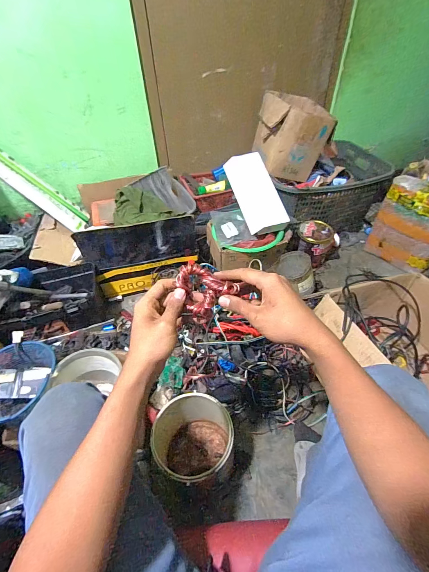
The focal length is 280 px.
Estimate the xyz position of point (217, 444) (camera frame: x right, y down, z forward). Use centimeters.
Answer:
(0.8, 44.0, 78.9)

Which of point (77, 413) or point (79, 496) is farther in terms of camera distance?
point (77, 413)

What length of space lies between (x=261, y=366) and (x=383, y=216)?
0.790 metres

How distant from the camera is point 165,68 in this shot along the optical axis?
104.0 centimetres

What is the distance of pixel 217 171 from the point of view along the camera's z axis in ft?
4.106

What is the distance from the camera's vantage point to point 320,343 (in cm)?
33.1

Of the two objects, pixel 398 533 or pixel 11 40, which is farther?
pixel 11 40

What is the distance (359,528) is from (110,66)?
133.0cm

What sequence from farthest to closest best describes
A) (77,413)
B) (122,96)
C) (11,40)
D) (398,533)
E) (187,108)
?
(187,108) → (122,96) → (11,40) → (77,413) → (398,533)

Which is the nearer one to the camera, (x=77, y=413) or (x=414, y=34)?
(x=77, y=413)

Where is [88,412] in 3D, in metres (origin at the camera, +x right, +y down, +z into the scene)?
(-0.178, 0.178, 0.402)

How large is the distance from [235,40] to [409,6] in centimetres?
70.1

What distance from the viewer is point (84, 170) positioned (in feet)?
3.793

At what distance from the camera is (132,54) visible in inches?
38.13

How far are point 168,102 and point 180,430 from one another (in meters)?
1.173

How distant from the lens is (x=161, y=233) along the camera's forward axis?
110.5 centimetres

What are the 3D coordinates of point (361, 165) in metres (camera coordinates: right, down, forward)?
(0.660, -0.540, 1.280)

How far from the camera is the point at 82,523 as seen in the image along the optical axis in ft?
0.959

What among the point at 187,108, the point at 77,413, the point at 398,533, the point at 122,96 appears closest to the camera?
the point at 398,533

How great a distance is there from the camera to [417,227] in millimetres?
1060

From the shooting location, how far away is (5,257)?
1.012 m

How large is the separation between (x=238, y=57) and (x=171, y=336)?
1.176m

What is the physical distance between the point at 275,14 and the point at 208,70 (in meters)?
0.284
